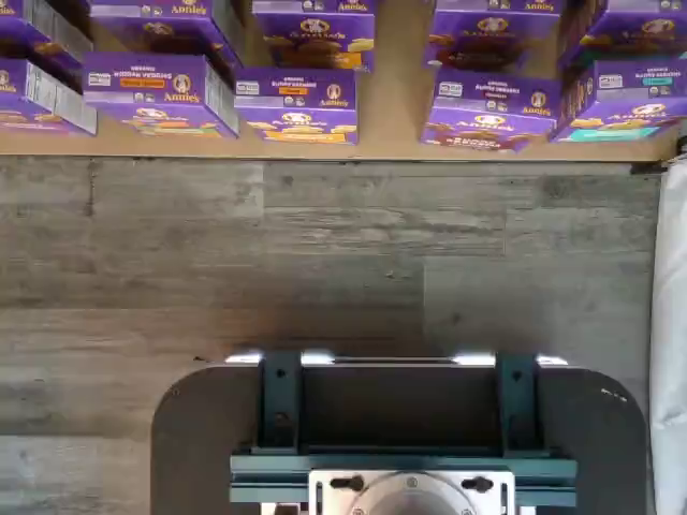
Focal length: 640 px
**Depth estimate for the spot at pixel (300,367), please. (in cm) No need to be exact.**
64 cm.

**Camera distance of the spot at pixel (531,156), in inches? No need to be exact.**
36 in.

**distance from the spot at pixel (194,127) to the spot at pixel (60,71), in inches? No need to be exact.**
Best guess: 9 in.

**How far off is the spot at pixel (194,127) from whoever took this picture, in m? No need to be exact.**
0.84 m from the camera.

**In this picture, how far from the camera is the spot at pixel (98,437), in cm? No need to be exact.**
Estimated at 100 cm.

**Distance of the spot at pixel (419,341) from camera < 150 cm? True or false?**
true

